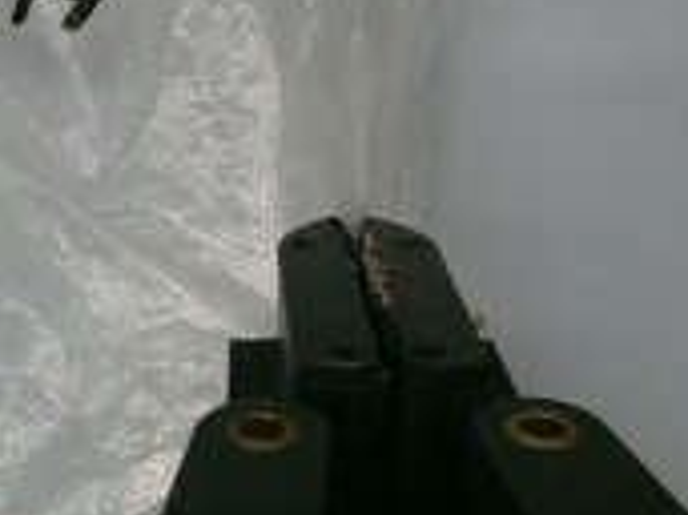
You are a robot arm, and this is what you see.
### Depth ordering question: the spot at pixel <601, 118> in front of the spot at pixel <589, 456> relative to the camera? (yes/no)
no

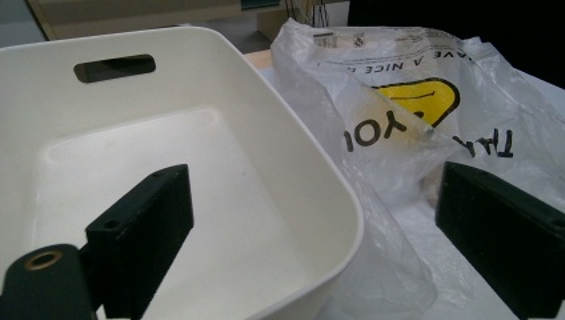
### Depth ordering question: the spot at pixel <389, 176> in front of the spot at pixel <263, 290> relative to the camera? (yes/no)
no

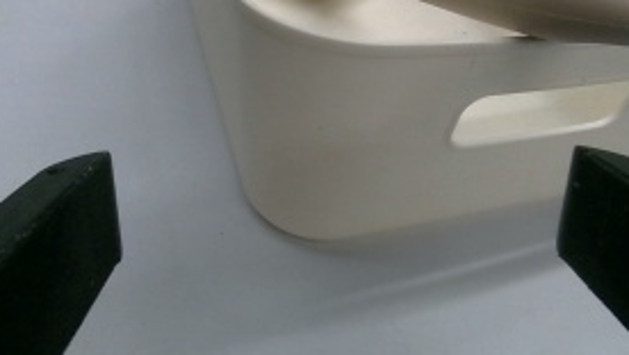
### Depth ordering question: the spot at pixel <256, 55> in front of the spot at pixel <532, 178> relative to the camera? (yes/no)
yes

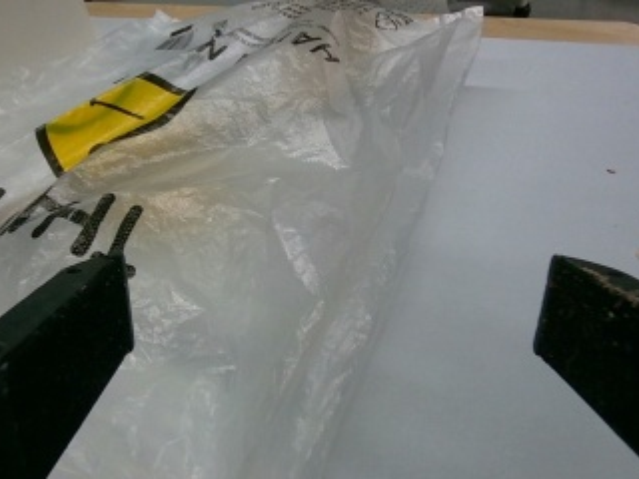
### Depth ordering question: the spot at pixel <6, 328> in front of the spot at pixel <494, 86> relative to the camera? (yes/no)
yes

